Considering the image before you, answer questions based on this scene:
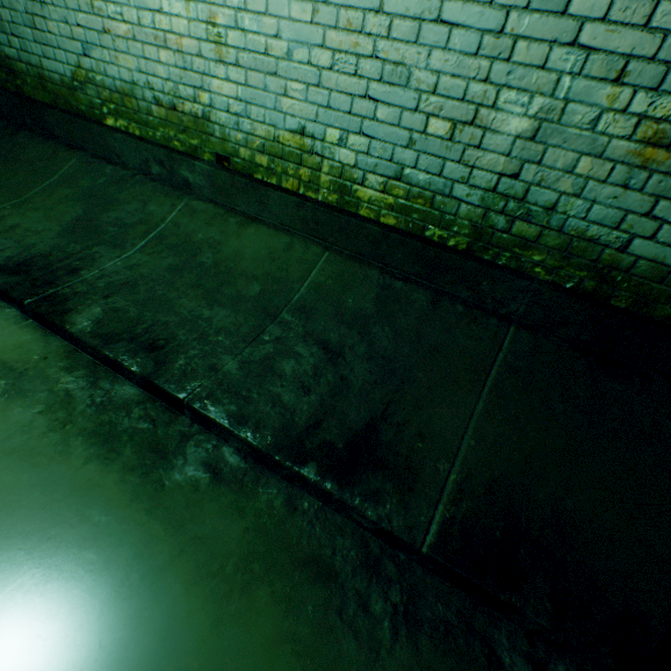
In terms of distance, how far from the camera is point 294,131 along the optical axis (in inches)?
96.0

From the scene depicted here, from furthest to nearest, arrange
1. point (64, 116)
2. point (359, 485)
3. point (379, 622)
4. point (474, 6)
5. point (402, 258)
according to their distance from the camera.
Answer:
point (64, 116) > point (402, 258) > point (474, 6) > point (359, 485) > point (379, 622)

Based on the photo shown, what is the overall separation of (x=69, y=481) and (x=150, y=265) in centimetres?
150

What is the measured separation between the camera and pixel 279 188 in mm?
2659

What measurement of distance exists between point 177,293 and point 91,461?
1.12 meters

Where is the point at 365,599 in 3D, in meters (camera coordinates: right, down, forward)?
(0.11, 0.98, 1.37)

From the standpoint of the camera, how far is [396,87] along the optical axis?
2015 millimetres

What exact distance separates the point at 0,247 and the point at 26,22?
2.08 m

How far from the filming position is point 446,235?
7.42 ft

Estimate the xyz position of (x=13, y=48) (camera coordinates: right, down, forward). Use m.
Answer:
(-2.84, -2.54, 3.41)

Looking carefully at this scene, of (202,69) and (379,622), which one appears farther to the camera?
(202,69)

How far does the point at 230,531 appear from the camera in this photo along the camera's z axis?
1.50m

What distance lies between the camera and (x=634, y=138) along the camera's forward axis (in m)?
1.63

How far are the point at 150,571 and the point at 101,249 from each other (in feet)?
7.26

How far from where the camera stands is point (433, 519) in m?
1.51

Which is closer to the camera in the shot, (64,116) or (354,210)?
(354,210)

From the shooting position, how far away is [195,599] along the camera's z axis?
51.3 inches

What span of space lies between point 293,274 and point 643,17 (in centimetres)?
200

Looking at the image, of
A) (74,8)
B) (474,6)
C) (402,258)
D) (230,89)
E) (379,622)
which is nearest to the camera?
(379,622)

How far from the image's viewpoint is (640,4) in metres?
1.44

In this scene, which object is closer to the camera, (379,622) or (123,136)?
(379,622)

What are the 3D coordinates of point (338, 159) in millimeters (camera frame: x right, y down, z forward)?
(23, -1121, 2379)

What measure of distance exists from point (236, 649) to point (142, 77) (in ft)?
11.7
